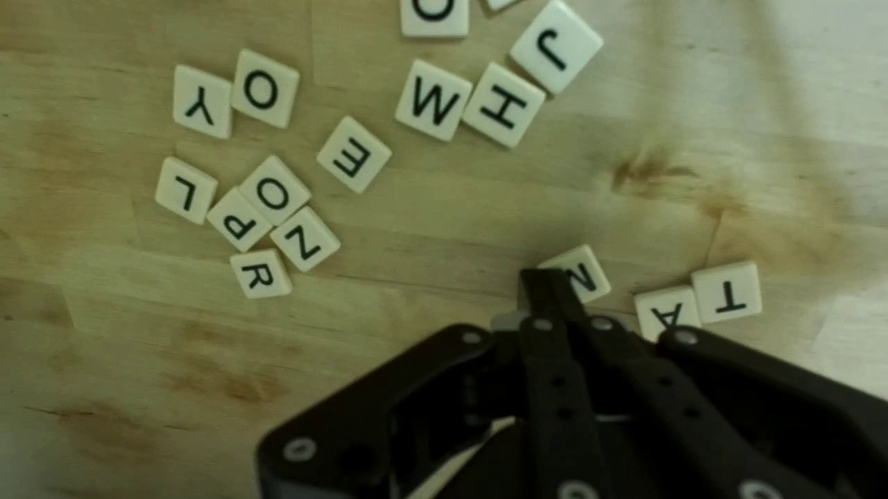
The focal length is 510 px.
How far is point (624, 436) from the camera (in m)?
0.09
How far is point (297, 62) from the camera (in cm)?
15.7
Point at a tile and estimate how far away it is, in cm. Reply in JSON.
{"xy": [352, 156], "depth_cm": 16.3}
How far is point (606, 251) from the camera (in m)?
0.17
